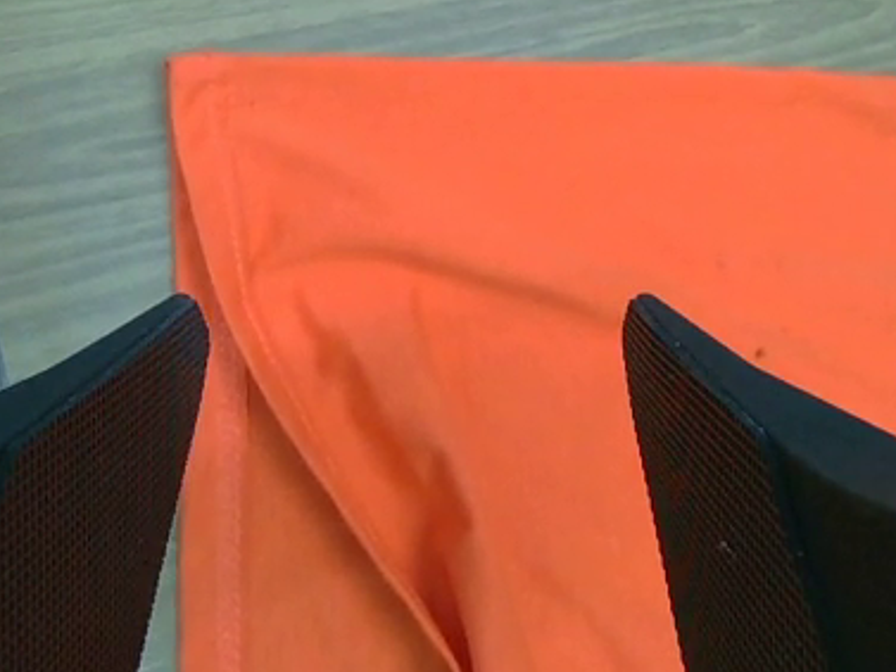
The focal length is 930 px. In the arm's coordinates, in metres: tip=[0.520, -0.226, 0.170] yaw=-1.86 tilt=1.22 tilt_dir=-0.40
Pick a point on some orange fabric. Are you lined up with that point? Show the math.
Orange fabric: pixel (419, 243)
Spot straight below the gripper: (294, 399)
Error right in the picture ≈ 0.040 m
Error up in the picture ≈ 0.052 m
Picture right, in the arm's axes = (cos(yaw), sin(yaw)) = (cos(-1.86), sin(-1.86)) = (-0.285, -0.958)
Picture up, in the arm's axes = (-sin(yaw), cos(yaw)) = (0.958, -0.285)
Move = error right × picture right + error up × picture up = 0.040 × (-0.285, -0.958) + 0.052 × (0.958, -0.285) = (0.038, -0.053) m
Target = tip + move = (0.520, -0.226) + (0.038, -0.053) = (0.558, -0.279) m
Distance to move = √(0.038² + (-0.053)²) = 0.065 m
Lined up (within 0.02 m)? 0.065 ≥ 0.02, so no
